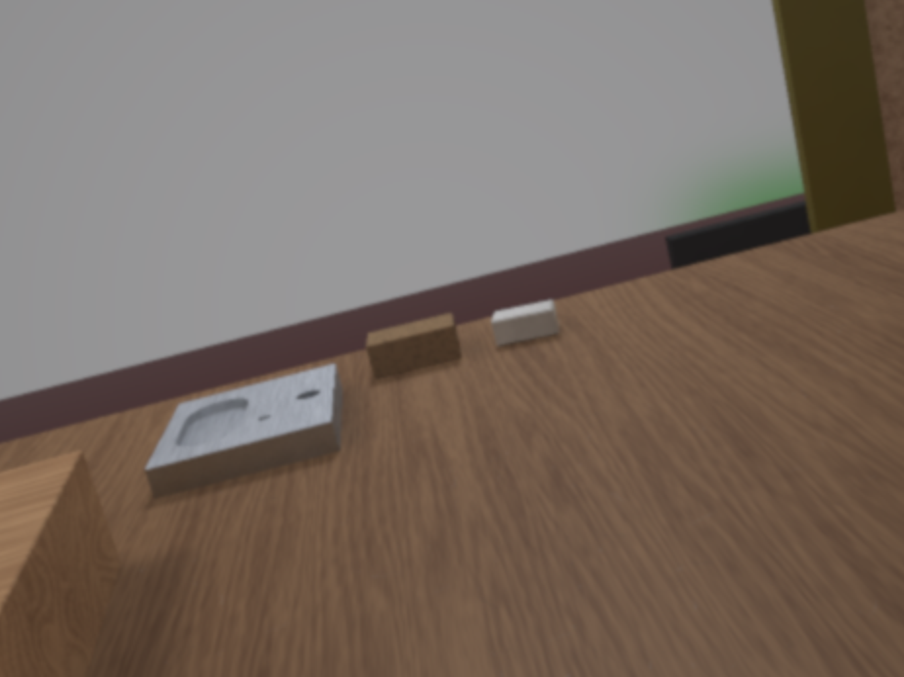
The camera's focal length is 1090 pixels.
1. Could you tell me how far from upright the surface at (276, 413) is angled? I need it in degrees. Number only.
89
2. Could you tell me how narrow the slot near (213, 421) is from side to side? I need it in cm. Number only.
4.5
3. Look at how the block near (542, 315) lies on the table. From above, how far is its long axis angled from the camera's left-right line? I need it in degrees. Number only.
6
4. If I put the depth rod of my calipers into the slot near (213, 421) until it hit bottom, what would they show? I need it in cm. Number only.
0.6
